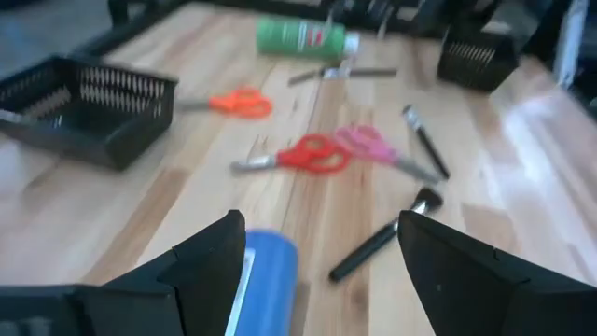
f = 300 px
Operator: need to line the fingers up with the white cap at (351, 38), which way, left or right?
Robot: right
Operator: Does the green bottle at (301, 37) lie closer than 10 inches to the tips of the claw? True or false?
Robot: false
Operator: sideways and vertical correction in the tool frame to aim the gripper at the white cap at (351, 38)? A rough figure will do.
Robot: 7 centimeters to the right, 9 centimeters up
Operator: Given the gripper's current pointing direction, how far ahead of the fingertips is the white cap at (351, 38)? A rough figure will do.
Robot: 43 centimeters
